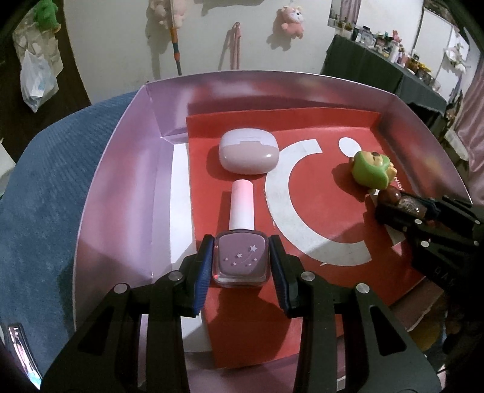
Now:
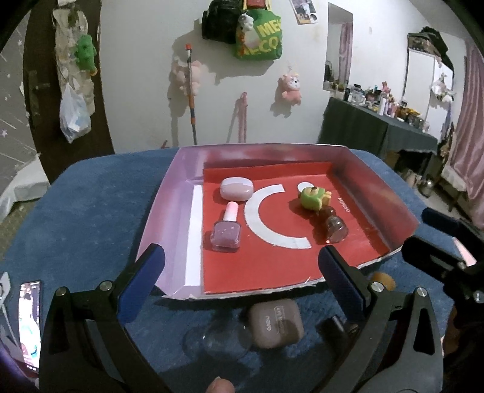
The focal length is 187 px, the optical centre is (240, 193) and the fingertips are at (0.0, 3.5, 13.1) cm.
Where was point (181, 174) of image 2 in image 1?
[150, 125]
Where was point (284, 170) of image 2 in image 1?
[316, 116]
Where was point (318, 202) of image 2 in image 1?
[383, 179]
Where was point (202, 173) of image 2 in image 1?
[186, 122]
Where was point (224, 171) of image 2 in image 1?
[223, 117]
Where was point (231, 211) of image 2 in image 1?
[244, 203]
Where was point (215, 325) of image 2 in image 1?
out of view
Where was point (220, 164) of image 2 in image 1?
[215, 105]
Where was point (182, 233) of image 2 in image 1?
[159, 243]
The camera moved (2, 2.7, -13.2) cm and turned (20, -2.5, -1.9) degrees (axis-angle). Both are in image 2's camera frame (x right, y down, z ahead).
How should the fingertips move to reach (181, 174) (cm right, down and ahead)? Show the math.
Match in image 1: (150, 125)
Lens distortion: too large to triangulate
Estimated depth ≈ 30.3 cm
Right of the camera ≈ -9.8 cm
Down from the camera ≈ -3.1 cm
From the fingertips = (right, down, depth) − fingertips = (-9.8, -3.1, 30.3) − (0.0, 3.5, 13.1) = (-9.8, -6.6, 17.2) cm
Between the fingers? no
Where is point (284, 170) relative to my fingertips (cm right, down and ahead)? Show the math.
Match in image 1: (316, 116)
Lens distortion: too large to triangulate
Estimated depth ≈ 33.4 cm
Right of the camera ≈ 8.2 cm
Down from the camera ≈ -4.3 cm
From the fingertips = (right, down, depth) − fingertips = (8.2, -4.3, 33.4) − (0.0, 3.5, 13.1) = (8.2, -7.8, 20.3) cm
Between the fingers? no
